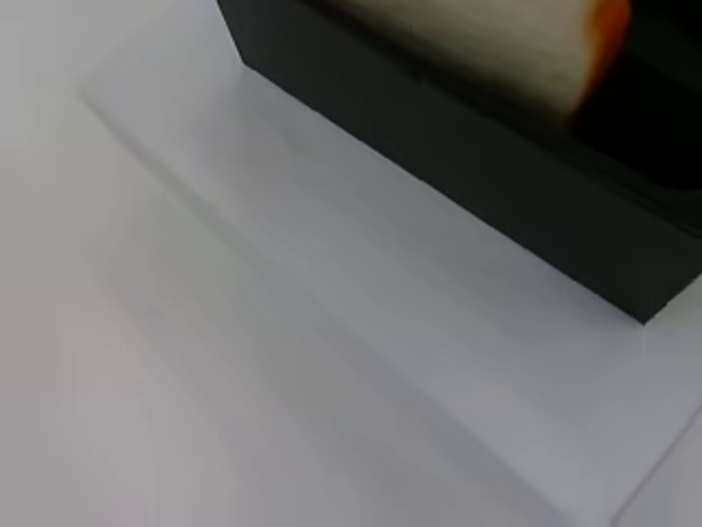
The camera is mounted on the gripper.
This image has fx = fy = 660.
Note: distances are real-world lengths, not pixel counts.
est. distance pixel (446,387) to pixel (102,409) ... 17.1 cm
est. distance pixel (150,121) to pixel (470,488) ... 26.8 cm
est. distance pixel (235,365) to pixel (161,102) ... 16.7 cm
